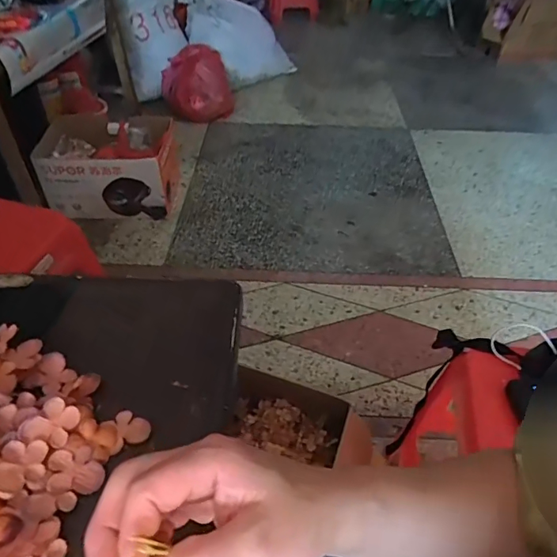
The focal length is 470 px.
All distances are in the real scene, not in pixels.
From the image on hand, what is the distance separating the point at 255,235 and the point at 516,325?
93.8cm

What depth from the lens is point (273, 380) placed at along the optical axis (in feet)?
3.42

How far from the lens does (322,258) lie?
1701 mm

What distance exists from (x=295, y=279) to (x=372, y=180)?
0.69 metres

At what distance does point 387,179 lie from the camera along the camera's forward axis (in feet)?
6.87

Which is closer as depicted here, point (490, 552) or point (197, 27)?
point (490, 552)

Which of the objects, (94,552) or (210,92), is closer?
(94,552)

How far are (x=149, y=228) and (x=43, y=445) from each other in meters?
1.55

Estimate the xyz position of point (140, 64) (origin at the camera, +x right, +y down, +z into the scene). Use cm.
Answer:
(-71.7, -111.2, 246.4)

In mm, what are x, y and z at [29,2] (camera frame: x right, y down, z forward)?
(-945, -1047, 1802)

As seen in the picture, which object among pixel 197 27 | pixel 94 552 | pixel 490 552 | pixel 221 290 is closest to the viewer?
pixel 94 552

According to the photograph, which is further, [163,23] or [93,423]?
[163,23]

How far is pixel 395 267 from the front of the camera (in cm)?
166.9

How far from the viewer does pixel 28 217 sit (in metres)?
1.01

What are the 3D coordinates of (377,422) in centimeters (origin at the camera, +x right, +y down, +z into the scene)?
(25.5, 37.2, 122.9)

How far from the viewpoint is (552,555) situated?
0.29 metres

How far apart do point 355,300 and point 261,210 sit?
588mm

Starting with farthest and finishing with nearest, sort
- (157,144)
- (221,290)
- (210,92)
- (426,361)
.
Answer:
(210,92) > (157,144) > (426,361) > (221,290)

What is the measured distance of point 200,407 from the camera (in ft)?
1.22

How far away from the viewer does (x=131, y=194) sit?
1.74 meters

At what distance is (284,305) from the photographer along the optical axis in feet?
4.96

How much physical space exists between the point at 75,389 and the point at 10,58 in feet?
4.73
